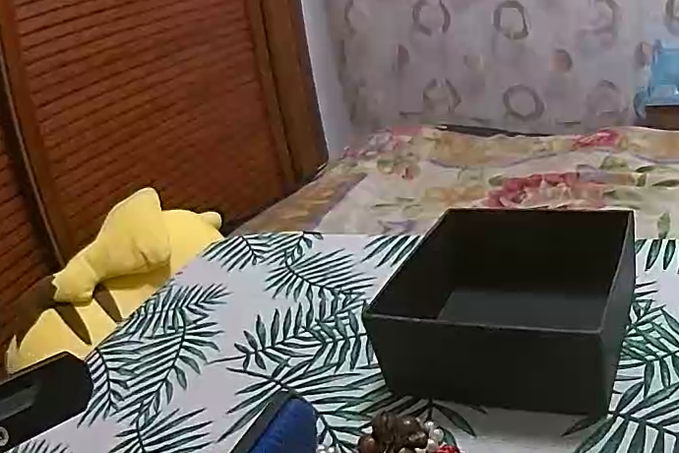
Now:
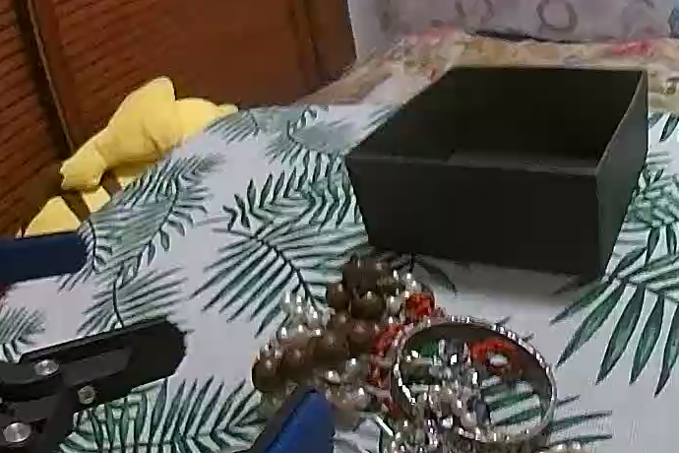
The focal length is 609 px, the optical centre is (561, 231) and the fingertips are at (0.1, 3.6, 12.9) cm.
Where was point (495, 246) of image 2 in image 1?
[508, 394]
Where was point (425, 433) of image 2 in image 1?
out of view
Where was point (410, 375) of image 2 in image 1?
out of view
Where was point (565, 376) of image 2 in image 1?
out of view
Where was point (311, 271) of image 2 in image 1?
[334, 415]
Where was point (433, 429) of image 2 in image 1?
out of view
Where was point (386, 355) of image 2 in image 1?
out of view
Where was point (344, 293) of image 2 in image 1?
[376, 445]
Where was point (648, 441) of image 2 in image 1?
out of view
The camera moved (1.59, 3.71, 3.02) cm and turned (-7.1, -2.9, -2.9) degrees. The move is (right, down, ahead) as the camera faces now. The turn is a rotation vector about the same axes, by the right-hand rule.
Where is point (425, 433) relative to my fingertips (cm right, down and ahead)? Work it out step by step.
Same point in image 1: out of view, so can't triangulate
Depth ≈ 19.7 cm
Right of the camera ≈ -4.7 cm
Down from the camera ≈ 6.9 cm
Offset = (right, down, depth) - fingertips = (-4.7, 6.9, 19.7) - (0.1, 3.6, 12.9) = (-4.8, 3.3, 6.8) cm
Between the fingers? no
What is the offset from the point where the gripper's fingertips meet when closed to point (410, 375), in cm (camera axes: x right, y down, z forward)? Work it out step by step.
Same point in image 1: out of view, so can't triangulate
Depth ≈ 21.7 cm
Right of the camera ≈ -5.6 cm
Down from the camera ≈ 5.4 cm
Offset = (right, down, depth) - fingertips = (-5.6, 5.4, 21.7) - (0.1, 3.6, 12.9) = (-5.7, 1.8, 8.8) cm
Between the fingers? no
